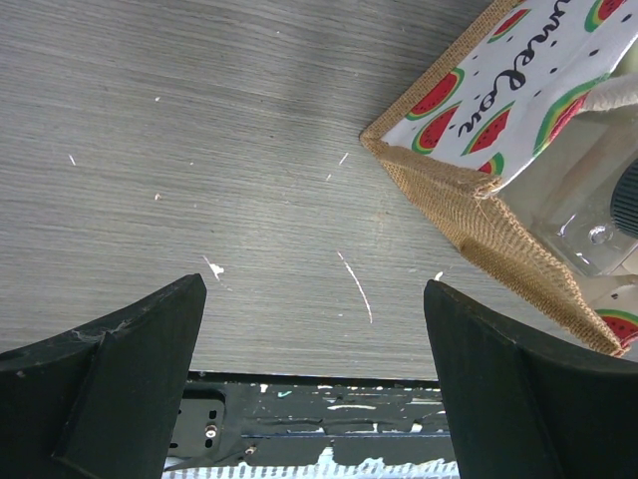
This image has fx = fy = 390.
**Depth estimate for the spot at pixel (550, 455), please.**
2.9in

**distance from camera to the spot at pixel (469, 390)?**
4.2in

**Checking: how far is the spot at pixel (469, 390) from the spot at pixel (421, 384)?**
12.1in

